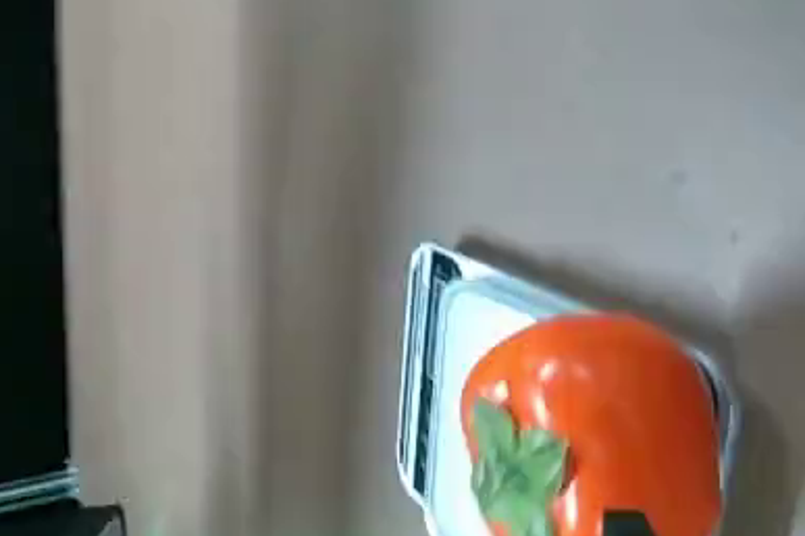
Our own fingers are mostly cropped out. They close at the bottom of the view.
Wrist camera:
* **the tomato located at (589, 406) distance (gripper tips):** 9.3 cm
